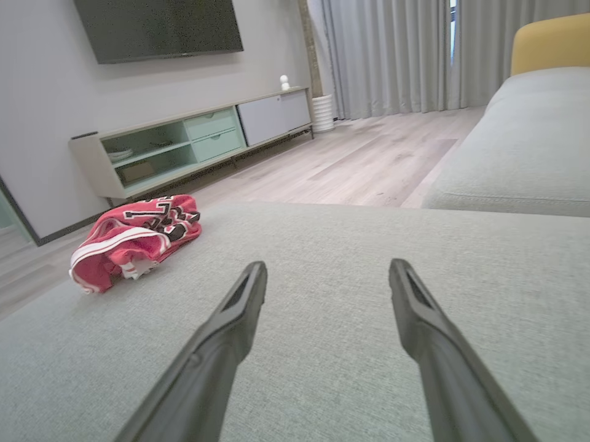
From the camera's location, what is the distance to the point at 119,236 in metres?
0.387

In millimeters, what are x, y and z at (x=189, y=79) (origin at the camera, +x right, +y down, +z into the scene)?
(-809, -1093, 2506)

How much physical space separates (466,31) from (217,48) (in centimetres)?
234.2

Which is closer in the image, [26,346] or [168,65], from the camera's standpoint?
[26,346]

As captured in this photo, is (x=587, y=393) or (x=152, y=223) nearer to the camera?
(x=587, y=393)

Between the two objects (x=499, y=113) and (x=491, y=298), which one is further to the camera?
(x=499, y=113)

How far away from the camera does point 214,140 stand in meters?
2.287

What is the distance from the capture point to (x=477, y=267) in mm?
250

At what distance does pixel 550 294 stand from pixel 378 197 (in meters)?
1.278

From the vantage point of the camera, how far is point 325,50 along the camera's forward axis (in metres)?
3.817

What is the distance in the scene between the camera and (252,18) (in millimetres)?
2914

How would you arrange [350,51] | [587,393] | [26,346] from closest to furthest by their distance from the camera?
[587,393]
[26,346]
[350,51]

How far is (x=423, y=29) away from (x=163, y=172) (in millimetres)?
2909

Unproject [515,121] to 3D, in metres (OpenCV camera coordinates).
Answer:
(0.580, -0.264, 0.761)

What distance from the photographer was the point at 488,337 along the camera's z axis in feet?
0.605

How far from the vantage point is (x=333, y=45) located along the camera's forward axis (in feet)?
12.286

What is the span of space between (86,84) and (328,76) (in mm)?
2707

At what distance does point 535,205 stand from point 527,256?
267 millimetres

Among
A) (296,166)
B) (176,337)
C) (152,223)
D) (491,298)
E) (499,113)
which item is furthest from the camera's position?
(296,166)

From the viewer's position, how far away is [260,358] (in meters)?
0.226

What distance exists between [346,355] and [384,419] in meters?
0.051

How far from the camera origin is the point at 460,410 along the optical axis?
0.056 meters

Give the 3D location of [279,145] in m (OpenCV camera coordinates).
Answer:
(-0.150, -0.785, 3.255)
